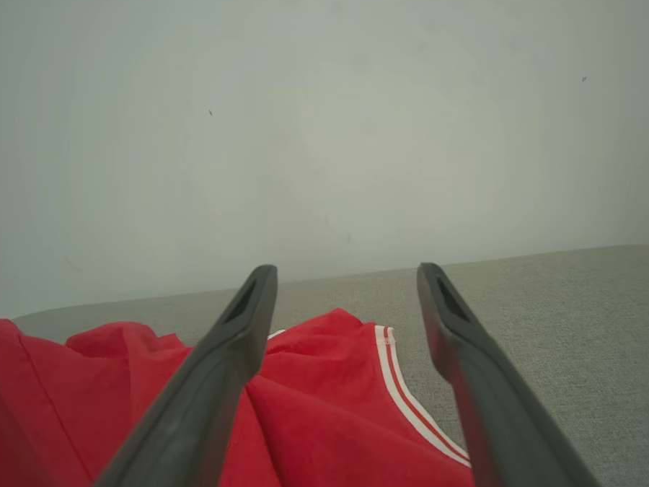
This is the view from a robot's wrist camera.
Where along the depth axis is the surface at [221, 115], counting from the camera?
548 mm

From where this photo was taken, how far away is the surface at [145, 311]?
478 mm

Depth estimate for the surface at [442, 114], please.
478 mm

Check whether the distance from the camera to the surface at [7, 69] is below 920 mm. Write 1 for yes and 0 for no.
1

